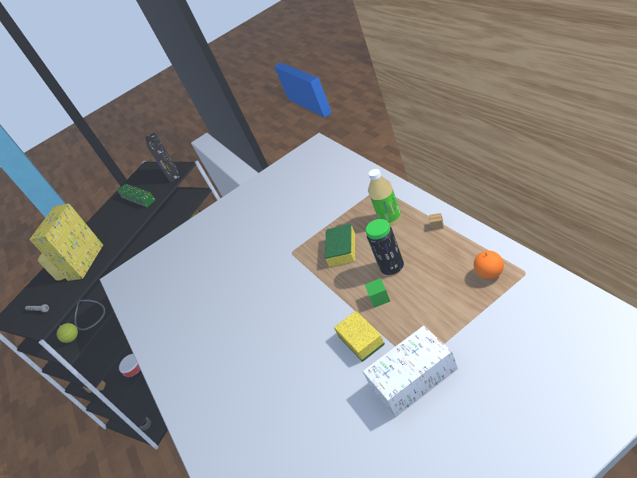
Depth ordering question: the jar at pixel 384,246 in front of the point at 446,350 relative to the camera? no
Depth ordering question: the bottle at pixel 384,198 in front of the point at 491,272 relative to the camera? no
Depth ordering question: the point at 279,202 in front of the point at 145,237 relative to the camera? yes
